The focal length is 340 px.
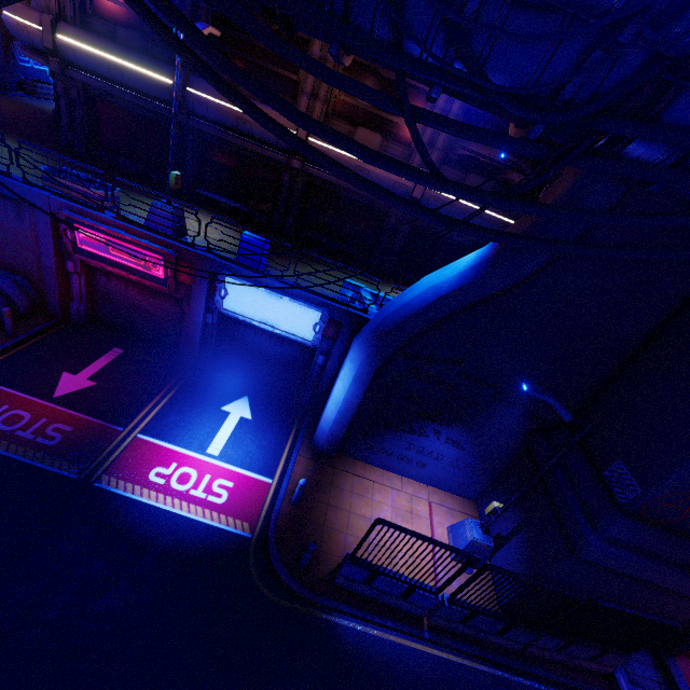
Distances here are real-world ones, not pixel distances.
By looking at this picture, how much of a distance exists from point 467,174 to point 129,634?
17.8 m

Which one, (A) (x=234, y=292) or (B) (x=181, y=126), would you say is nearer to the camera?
(A) (x=234, y=292)

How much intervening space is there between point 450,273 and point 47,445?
38.6 ft

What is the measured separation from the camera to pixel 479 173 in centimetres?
1441

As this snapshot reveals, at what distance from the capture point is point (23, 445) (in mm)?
9211

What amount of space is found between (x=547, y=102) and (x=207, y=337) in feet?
39.7

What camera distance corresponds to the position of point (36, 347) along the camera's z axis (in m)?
11.9

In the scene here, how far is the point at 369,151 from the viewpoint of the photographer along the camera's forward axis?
4.59 metres

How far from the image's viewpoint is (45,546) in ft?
25.2

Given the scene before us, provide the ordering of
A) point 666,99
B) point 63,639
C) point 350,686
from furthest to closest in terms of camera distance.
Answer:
point 350,686 > point 63,639 > point 666,99

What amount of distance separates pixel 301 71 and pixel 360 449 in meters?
14.6

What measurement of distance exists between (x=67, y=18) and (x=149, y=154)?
16.0ft

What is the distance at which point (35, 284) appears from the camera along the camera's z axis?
504 inches

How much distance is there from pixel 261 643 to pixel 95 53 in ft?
65.6

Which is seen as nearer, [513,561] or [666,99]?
[666,99]

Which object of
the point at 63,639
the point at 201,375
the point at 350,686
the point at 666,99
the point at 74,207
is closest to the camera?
the point at 666,99

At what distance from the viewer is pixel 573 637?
869 cm

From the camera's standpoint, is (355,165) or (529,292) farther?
(355,165)

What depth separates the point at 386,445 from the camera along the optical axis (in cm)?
1188

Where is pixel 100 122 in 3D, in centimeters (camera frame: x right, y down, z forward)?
(-1094, -998, 1546)

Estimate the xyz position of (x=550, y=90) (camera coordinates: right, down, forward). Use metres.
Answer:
(2.66, -3.31, 4.48)

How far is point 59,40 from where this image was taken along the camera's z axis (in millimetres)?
13039

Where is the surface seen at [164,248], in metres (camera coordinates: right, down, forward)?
(-5.63, -3.01, 10.76)
